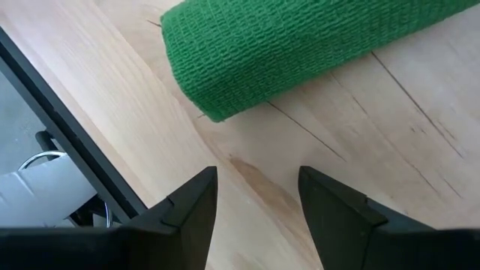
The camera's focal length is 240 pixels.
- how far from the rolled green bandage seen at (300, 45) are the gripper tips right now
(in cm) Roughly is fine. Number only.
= 6
